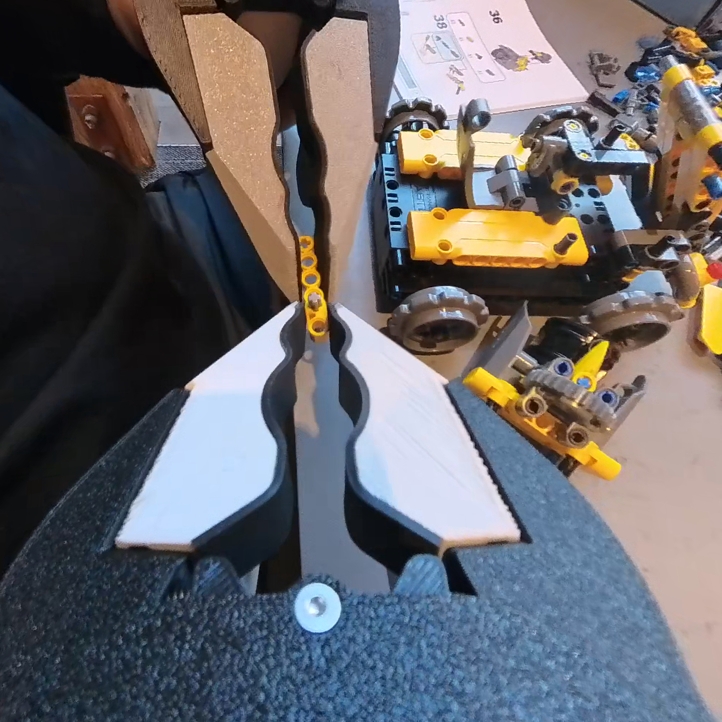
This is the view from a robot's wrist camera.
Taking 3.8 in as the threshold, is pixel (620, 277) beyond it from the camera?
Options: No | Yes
Yes

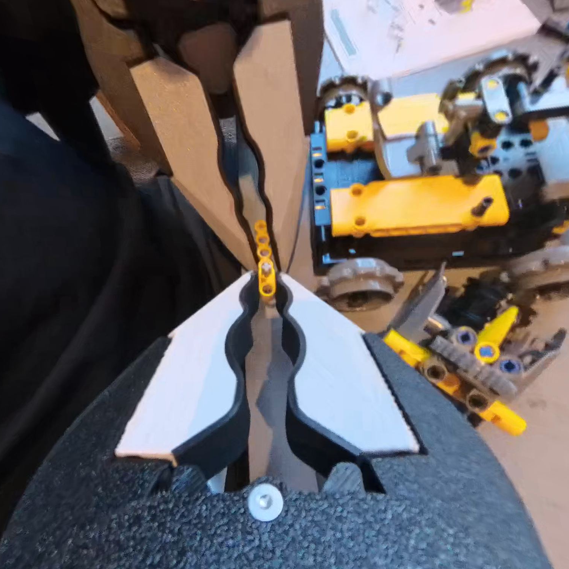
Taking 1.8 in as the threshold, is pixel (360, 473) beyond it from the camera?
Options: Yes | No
Yes

